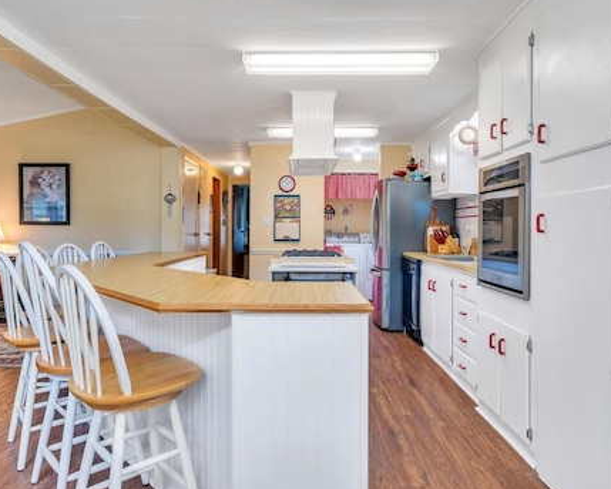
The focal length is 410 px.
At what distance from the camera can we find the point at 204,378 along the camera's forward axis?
1.54 m

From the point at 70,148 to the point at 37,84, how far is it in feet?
4.00

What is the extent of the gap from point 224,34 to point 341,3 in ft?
2.38

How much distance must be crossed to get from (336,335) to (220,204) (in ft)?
25.6

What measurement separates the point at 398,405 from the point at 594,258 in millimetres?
1568

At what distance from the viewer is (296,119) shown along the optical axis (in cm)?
336

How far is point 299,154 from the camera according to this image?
133 inches

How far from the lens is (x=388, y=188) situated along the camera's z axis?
4319mm

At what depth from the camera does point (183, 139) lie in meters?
5.30

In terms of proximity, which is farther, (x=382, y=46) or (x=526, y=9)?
(x=382, y=46)

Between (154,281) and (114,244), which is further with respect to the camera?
(114,244)

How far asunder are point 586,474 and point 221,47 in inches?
109

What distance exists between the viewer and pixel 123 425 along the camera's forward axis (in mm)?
1349

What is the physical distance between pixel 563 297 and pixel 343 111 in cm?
277

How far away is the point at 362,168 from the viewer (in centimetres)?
801

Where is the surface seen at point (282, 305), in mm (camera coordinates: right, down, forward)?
(-74, 196, 1333)

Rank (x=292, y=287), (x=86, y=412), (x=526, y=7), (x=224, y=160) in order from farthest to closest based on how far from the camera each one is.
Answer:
1. (x=224, y=160)
2. (x=86, y=412)
3. (x=526, y=7)
4. (x=292, y=287)

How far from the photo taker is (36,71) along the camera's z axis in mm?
2695

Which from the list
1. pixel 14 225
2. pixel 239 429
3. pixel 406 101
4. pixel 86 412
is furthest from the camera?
pixel 14 225

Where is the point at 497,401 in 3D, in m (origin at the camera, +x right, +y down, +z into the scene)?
(1.07, 0.87, 2.32)

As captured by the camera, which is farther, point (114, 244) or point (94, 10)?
point (114, 244)

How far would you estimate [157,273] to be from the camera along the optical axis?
2.22 meters

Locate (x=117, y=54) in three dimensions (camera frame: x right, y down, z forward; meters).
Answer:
(-1.23, -1.24, 2.63)
